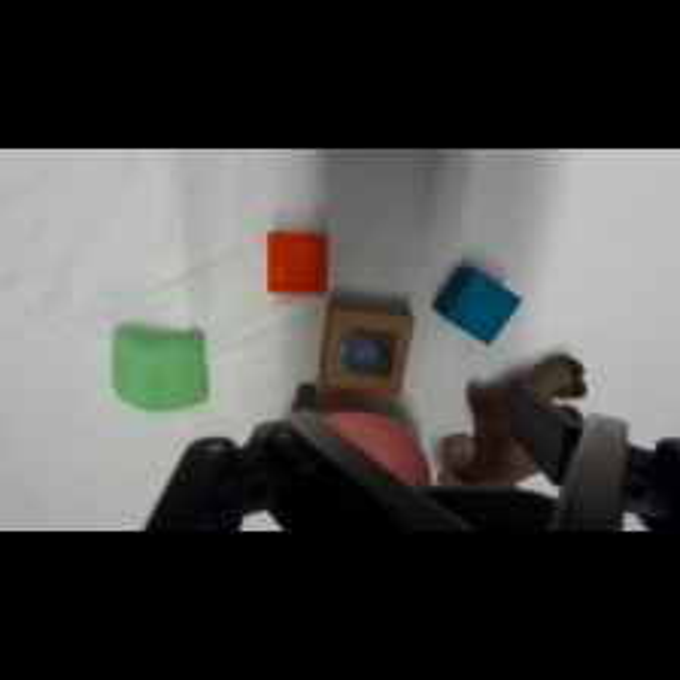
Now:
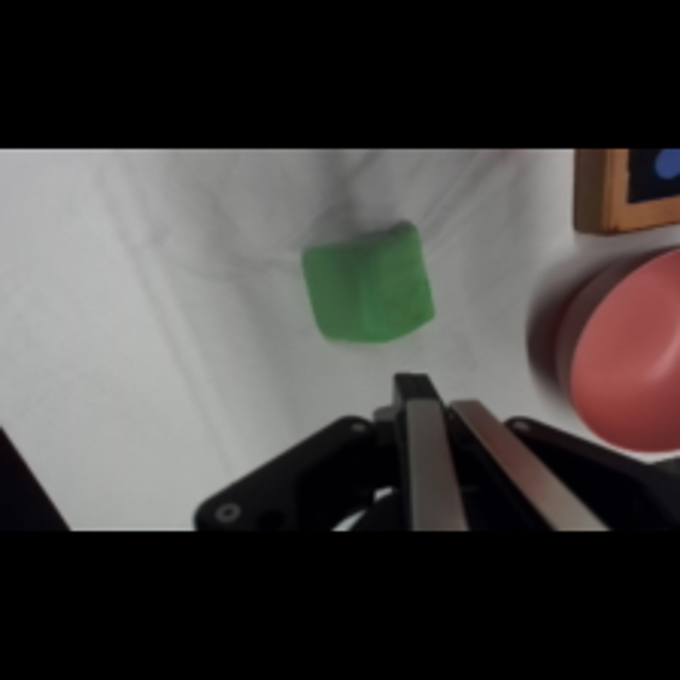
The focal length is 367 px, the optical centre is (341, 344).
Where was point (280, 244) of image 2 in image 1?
[100, 316]
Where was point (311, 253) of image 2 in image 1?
[119, 329]
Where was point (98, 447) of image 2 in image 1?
out of view
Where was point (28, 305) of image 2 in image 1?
out of view
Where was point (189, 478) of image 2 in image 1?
out of view
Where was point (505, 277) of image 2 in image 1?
[267, 389]
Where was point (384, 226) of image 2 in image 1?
[182, 327]
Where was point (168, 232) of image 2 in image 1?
[14, 281]
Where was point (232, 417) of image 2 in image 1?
[29, 431]
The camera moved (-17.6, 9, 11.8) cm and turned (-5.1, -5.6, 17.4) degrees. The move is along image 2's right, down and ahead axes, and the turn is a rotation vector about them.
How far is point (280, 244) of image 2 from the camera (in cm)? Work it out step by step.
Match in image 1: (100, 316)
Lens distortion: small
Corrected for the turn = (100, 316) rotated by (5.1, 5.6, -17.4) degrees = (145, 350)
Shift in x = 145 - 280 = -135 px
Pixels from centre = 145 - 341 = -196 px
Depth = (focal length * move right - pixels from centre * move ahead) / shift = (367 * (-17.6) - (-196) * 11.8) / (-135) = (-6459.2 - (-2312.8)) / (-135) = -4146.4 / (-135) = 30.7 cm
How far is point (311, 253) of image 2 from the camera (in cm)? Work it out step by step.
Match in image 1: (119, 329)
Lens distortion: small
Corrected for the turn = (119, 329) rotated by (5.1, 5.6, -17.4) degrees = (166, 357)
Shift in x = 166 - 311 = -145 px
Pixels from centre = 166 - 341 = -175 px
Depth = (focal length * move right - pixels from centre * move ahead) / shift = (367 * (-17.6) - (-175) * 11.8) / (-145) = (-6459.2 - (-2065)) / (-145) = -4394.2 / (-145) = 30.3 cm
